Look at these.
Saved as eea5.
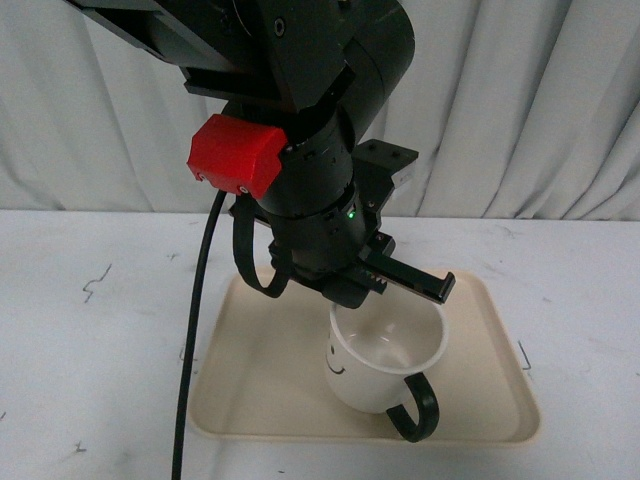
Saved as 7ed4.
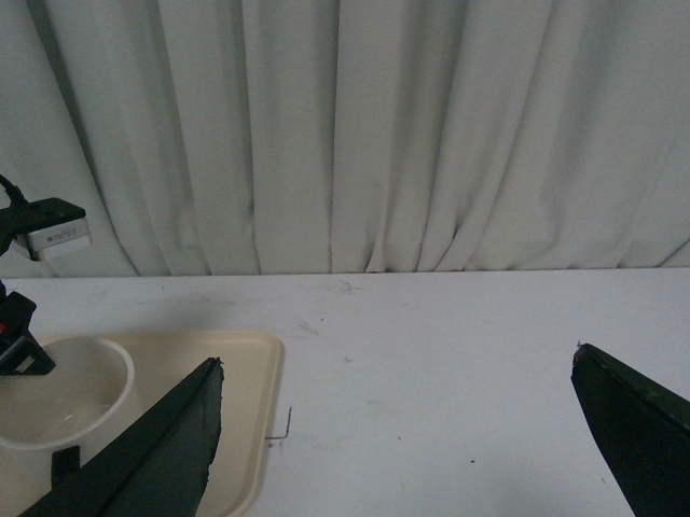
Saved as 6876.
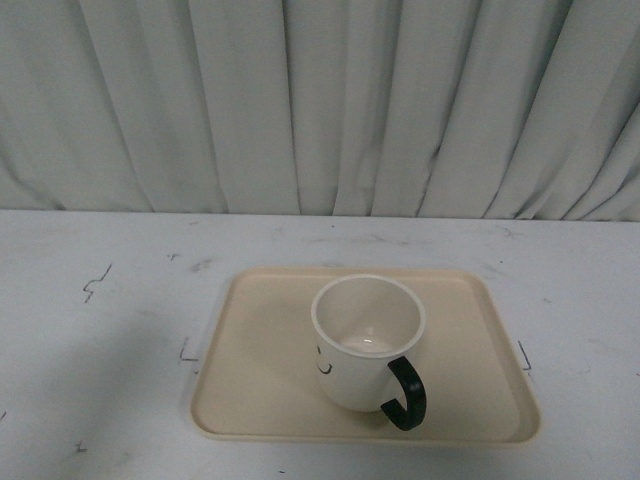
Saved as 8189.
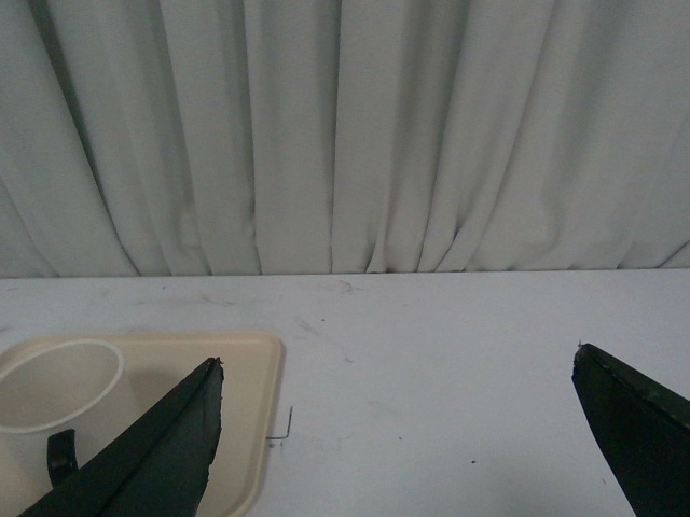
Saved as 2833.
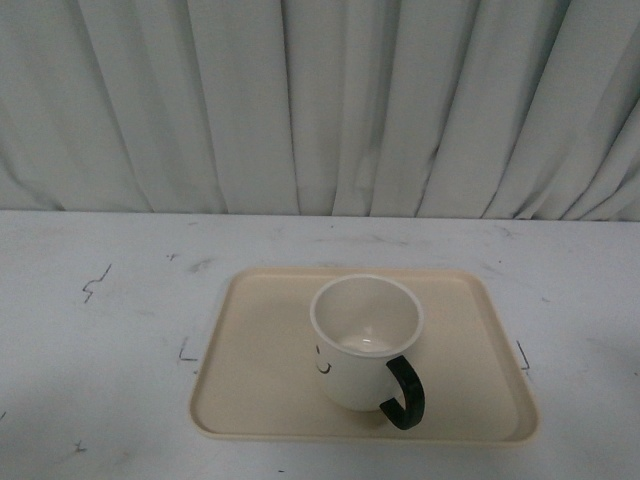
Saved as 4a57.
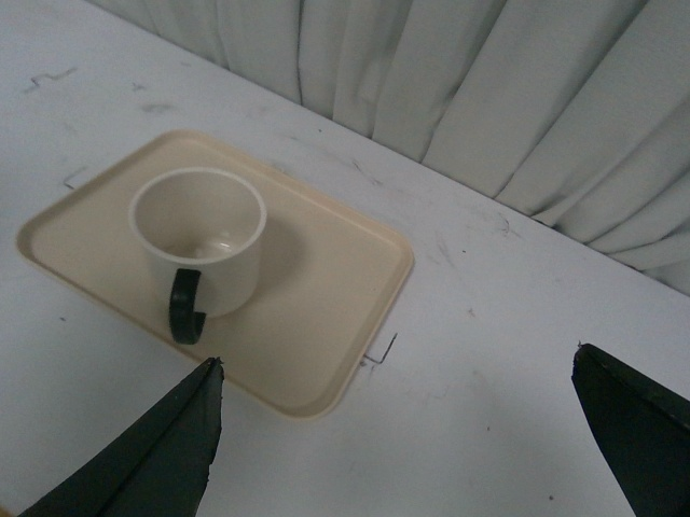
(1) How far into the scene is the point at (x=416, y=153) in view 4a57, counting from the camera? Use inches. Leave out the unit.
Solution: 21.5
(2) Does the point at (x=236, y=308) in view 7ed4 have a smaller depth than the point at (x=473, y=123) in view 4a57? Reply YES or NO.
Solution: NO.
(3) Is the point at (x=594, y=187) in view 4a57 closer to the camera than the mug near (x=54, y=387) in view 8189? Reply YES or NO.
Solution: NO.
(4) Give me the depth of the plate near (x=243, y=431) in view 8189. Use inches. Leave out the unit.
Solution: 15.6
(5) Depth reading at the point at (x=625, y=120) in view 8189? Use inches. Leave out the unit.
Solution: 19.4
